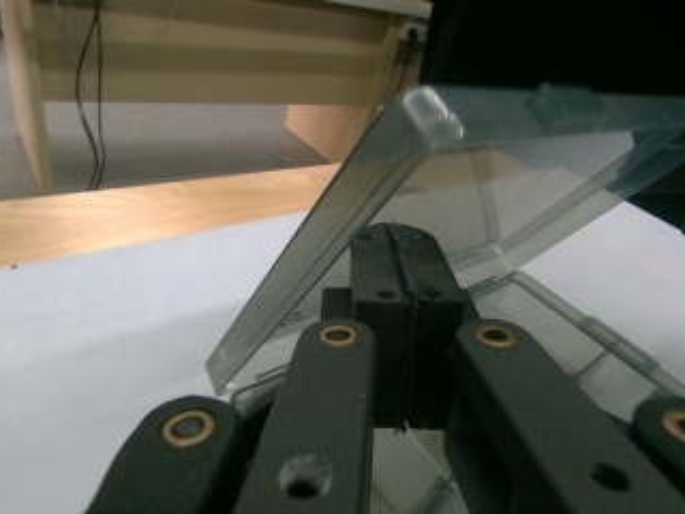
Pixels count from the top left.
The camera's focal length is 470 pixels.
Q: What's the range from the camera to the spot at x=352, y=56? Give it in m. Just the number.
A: 1.678
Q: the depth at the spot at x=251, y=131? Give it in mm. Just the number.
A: 2203
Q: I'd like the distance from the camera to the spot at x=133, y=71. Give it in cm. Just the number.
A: 130.5
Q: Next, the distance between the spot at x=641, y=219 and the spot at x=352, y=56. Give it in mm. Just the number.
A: 1383
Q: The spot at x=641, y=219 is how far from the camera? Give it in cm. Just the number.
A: 51.3
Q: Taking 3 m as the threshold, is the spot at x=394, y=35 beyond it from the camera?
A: no
